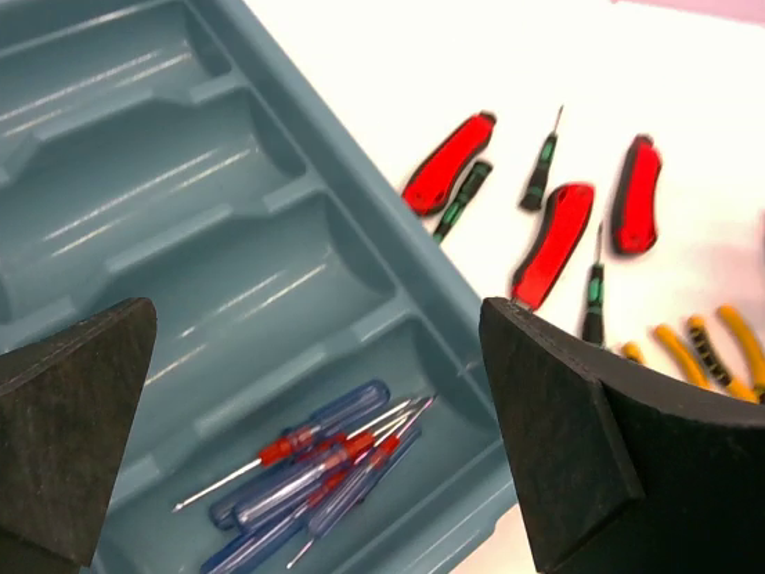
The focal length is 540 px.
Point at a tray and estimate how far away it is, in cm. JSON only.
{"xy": [107, 137], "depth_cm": 40.8}
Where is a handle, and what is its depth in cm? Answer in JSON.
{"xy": [569, 206], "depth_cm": 48.6}
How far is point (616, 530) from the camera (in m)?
0.078
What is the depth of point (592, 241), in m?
0.496
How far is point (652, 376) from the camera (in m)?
0.089
